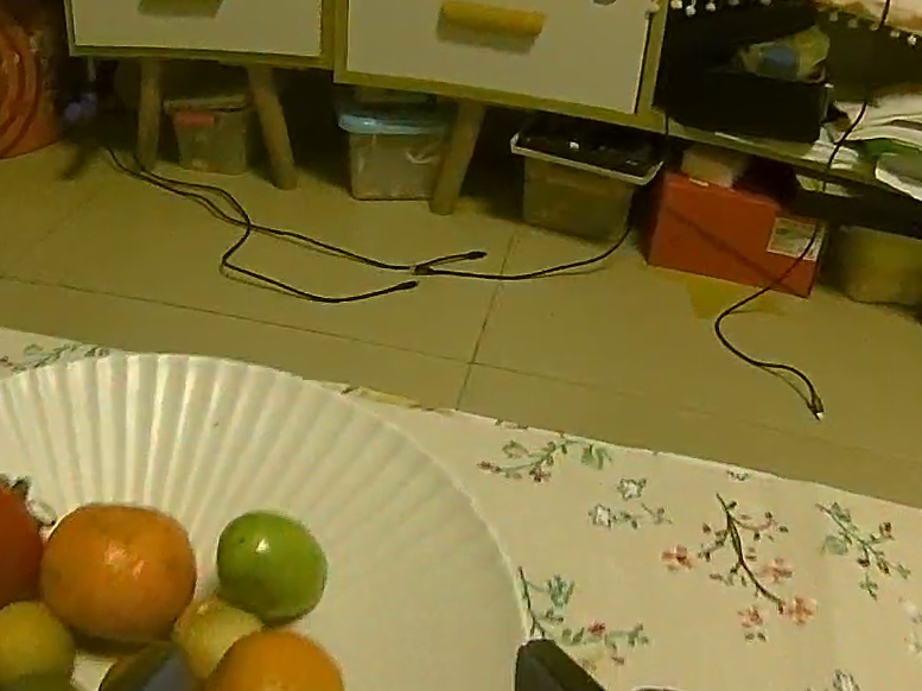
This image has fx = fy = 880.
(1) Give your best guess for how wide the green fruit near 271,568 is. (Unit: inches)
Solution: Somewhere near 1.2 inches.
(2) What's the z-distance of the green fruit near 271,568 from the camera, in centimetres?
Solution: The depth is 22.4 centimetres.
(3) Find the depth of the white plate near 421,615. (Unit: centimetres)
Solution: Depth: 22.9 centimetres.
